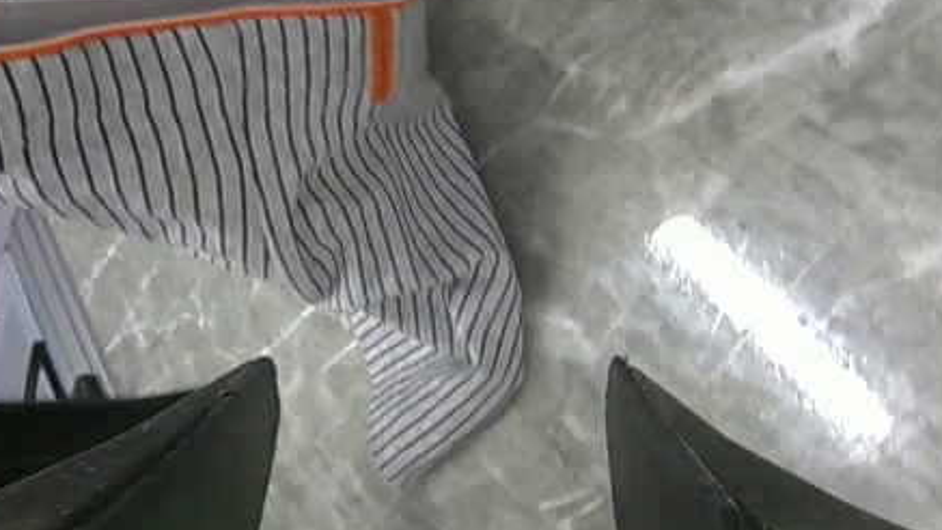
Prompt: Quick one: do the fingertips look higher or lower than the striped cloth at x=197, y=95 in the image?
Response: lower

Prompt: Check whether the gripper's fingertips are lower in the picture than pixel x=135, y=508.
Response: no

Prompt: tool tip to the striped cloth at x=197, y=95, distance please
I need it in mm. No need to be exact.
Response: 119 millimeters

